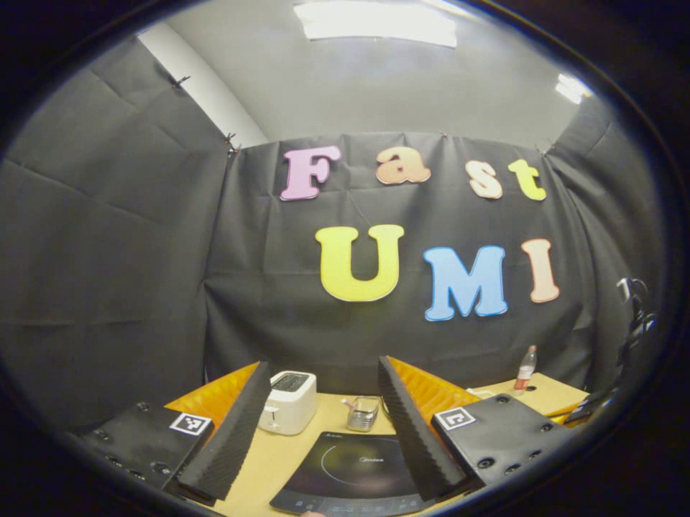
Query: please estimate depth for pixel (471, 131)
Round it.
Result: 6 ft
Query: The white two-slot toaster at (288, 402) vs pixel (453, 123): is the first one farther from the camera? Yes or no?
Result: No
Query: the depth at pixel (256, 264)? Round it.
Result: 3 ft
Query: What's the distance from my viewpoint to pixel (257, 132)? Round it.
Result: 7 ft
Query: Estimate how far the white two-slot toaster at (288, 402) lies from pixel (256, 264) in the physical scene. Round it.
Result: 2 ft
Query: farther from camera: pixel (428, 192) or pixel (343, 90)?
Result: Pixel (343, 90)
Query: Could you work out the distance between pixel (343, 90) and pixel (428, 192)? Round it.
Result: 5 ft
